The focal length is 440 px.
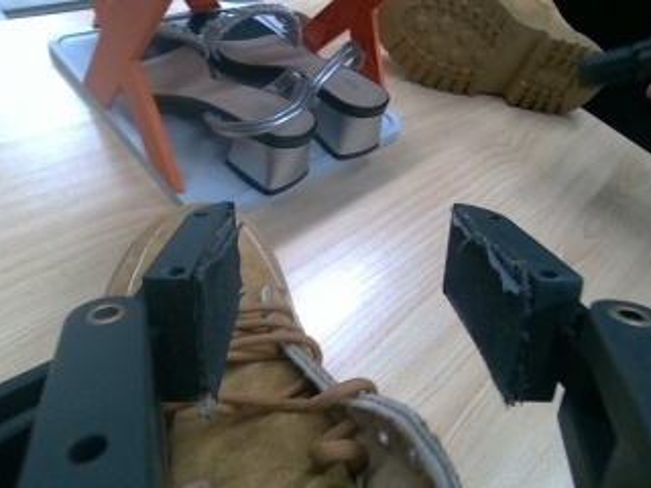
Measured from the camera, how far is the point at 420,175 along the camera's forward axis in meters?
0.414

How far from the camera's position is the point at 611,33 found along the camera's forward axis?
0.614m

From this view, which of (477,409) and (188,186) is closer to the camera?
(477,409)

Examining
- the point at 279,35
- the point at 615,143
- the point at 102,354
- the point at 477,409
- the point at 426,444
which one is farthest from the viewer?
the point at 615,143

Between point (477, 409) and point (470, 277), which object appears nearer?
point (470, 277)

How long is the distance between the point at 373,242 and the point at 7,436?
0.298 m

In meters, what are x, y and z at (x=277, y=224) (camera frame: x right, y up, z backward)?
(-0.036, 0.015, -0.333)

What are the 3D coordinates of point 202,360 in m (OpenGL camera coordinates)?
(-0.023, -0.022, -0.081)

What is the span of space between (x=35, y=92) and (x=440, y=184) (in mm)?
359

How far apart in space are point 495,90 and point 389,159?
0.218 metres

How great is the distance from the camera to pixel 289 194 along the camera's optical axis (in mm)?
356

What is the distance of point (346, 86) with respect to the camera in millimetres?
360

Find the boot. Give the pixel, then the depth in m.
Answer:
(261, 405), 0.144 m

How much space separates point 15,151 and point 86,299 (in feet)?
0.463

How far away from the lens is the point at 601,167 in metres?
0.507

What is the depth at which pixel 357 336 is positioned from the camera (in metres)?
0.292

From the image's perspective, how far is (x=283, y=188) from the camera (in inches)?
13.26

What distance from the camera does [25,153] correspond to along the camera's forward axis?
0.315 meters
